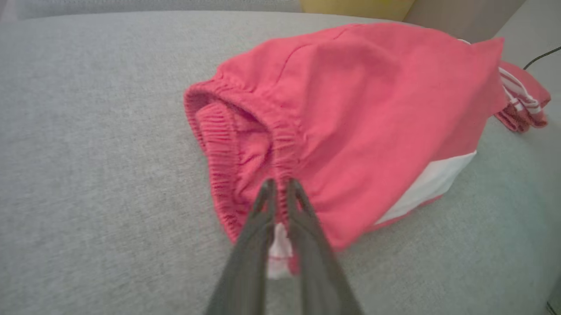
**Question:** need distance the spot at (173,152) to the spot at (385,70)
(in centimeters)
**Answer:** Around 15 centimeters

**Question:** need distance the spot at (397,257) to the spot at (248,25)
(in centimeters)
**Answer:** Around 29 centimeters

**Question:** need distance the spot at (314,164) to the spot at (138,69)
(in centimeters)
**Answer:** Around 16 centimeters

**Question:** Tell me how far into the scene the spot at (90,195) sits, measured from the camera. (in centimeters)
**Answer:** Around 11 centimeters

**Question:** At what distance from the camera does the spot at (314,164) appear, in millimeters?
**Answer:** Around 115 millimeters

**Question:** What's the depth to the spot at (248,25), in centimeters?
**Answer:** Around 26 centimeters

